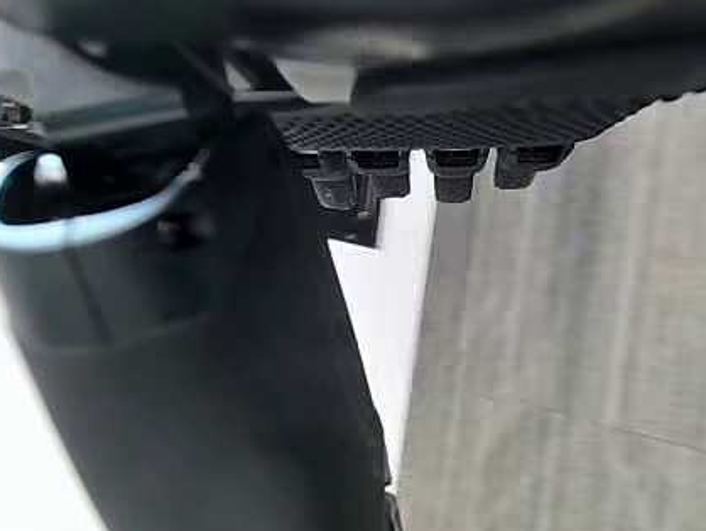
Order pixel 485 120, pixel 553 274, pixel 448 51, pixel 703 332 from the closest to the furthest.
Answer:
pixel 448 51 → pixel 485 120 → pixel 703 332 → pixel 553 274

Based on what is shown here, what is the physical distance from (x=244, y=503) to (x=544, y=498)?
0.71 meters

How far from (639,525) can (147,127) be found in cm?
69.3

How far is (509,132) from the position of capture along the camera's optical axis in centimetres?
8.4

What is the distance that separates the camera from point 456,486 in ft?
2.47

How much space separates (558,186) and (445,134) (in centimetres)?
66.7

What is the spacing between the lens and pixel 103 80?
54 millimetres

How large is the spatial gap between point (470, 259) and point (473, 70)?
755 mm

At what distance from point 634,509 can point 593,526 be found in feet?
0.19

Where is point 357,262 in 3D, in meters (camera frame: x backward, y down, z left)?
(-0.748, -0.004, -0.006)

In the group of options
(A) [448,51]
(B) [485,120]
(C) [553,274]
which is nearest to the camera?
(A) [448,51]

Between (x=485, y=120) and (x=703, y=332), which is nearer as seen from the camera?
(x=485, y=120)

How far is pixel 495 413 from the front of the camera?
719 millimetres

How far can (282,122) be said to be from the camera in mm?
72

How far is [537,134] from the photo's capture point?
0.281 feet

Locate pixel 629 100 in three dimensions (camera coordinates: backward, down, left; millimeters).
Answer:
(-59, -20, -34)

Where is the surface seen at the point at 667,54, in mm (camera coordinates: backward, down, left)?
(-49, -21, -32)

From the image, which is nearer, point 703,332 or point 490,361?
point 703,332

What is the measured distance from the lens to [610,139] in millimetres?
641

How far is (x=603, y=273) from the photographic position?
0.62 meters

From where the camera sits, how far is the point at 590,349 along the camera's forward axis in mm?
627

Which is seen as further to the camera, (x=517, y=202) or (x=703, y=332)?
(x=517, y=202)

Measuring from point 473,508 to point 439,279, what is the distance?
1.161ft
